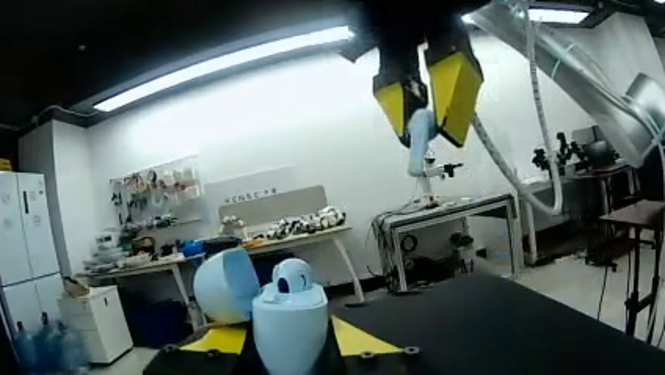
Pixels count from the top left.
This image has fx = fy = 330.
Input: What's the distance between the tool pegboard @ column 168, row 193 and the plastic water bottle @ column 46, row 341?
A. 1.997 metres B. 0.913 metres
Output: A
